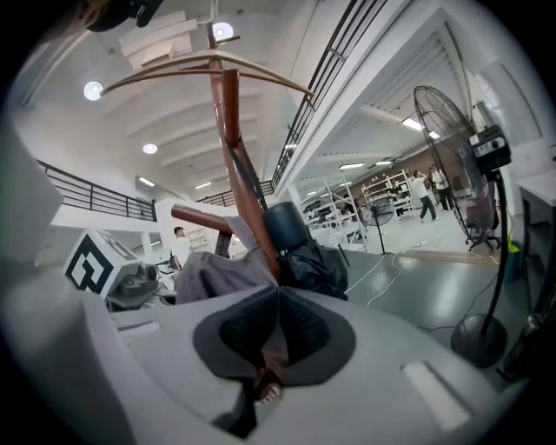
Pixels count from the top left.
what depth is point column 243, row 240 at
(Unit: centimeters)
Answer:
12.4 centimeters
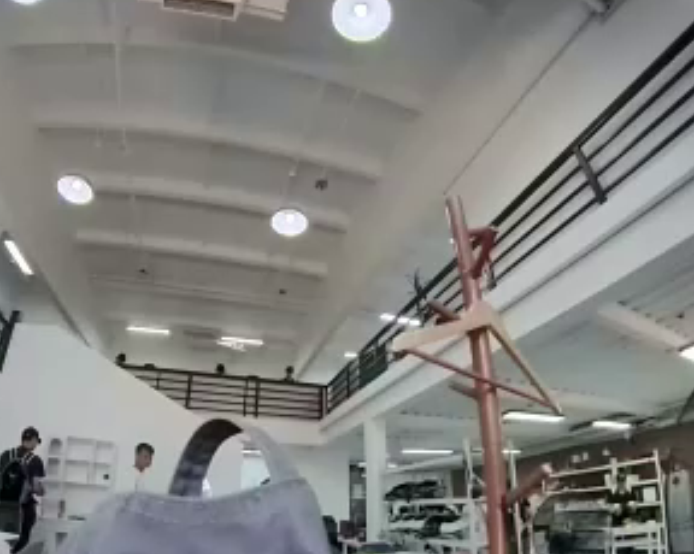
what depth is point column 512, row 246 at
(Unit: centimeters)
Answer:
321.1 centimeters
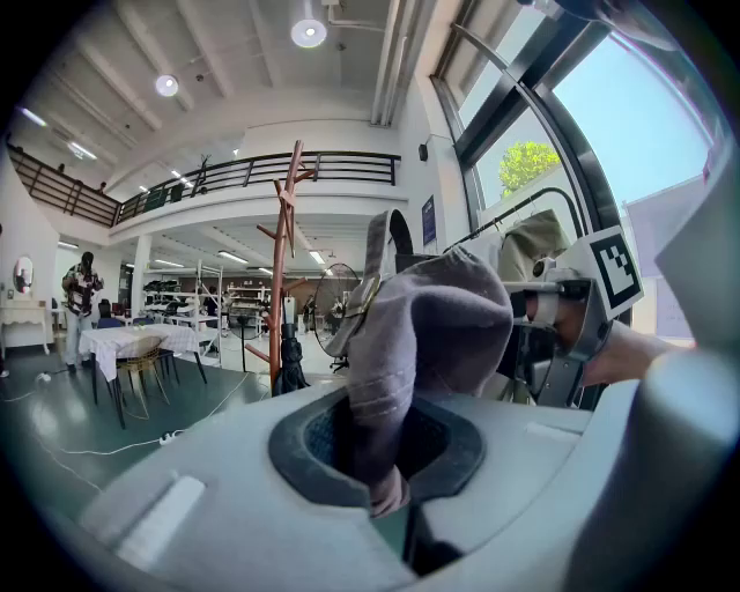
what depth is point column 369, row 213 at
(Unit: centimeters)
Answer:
233.4 centimeters
